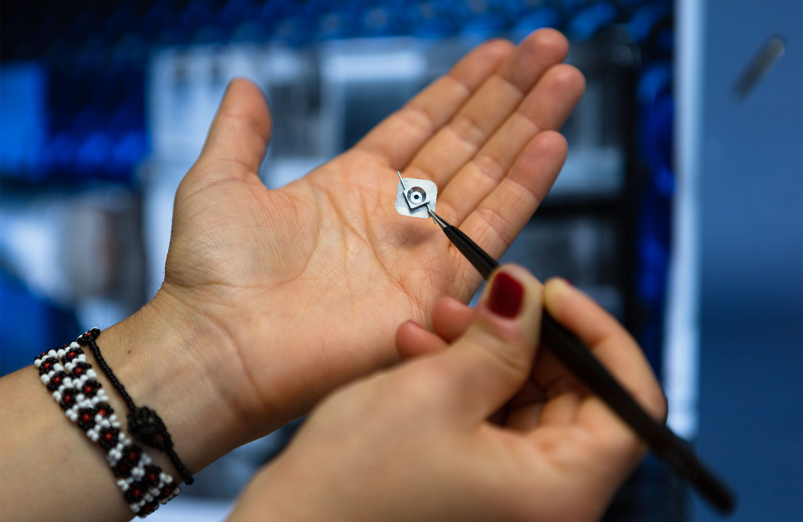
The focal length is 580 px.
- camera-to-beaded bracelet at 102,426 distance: 19 centimetres.
